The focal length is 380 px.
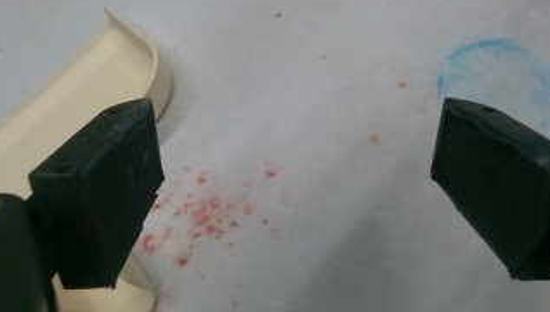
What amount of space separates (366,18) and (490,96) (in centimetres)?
7.1

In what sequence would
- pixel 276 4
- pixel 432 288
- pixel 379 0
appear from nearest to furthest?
pixel 432 288, pixel 379 0, pixel 276 4

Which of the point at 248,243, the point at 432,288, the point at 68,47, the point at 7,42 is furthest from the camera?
the point at 7,42

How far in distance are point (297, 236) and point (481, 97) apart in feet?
0.301

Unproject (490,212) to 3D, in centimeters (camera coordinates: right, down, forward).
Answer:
(4.7, 1.2, 8.2)

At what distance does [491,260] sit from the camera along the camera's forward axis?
122 mm

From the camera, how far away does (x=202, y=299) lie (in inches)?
5.72

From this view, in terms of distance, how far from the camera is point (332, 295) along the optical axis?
0.433 feet

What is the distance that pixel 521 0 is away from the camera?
0.164 meters

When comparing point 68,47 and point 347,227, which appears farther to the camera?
point 68,47

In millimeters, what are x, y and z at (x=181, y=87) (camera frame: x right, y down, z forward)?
(-51, -37, 204)

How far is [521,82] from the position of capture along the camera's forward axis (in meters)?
0.147

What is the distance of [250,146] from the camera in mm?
172

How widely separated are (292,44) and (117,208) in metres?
0.139

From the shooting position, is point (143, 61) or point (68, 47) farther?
point (68, 47)

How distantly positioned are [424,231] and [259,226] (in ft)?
0.204

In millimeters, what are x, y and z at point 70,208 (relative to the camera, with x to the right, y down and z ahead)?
(-38, 10, 71)

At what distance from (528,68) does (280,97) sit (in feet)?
0.342

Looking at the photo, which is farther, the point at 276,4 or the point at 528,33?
the point at 276,4

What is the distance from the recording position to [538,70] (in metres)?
0.147

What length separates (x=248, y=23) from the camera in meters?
0.212

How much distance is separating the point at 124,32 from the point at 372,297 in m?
0.202

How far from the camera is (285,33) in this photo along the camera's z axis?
19.9 centimetres
